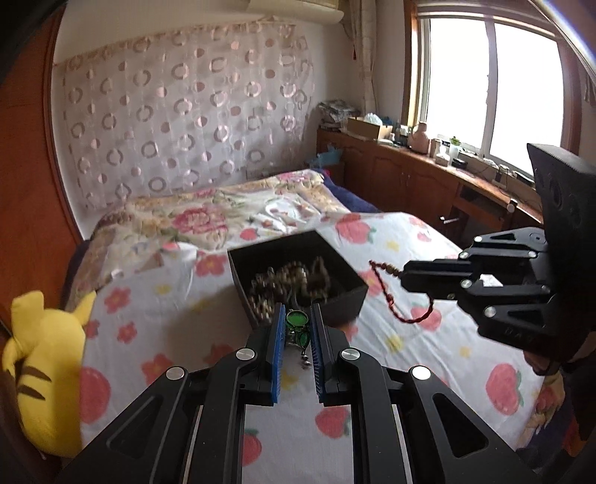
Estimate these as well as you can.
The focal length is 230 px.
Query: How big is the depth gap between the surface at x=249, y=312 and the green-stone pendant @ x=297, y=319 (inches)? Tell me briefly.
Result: Around 4.3 inches deeper.
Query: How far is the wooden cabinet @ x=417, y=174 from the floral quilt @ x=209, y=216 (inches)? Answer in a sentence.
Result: I get 50.8 inches.
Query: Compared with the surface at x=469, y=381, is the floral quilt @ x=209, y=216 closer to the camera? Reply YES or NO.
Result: NO.
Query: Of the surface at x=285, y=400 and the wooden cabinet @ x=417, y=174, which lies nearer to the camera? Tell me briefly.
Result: Going with the surface at x=285, y=400.
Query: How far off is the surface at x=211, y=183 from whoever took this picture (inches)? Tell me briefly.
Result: 75.4 inches from the camera.
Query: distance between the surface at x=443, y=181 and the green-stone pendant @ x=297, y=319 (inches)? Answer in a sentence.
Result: I get 56.7 inches.
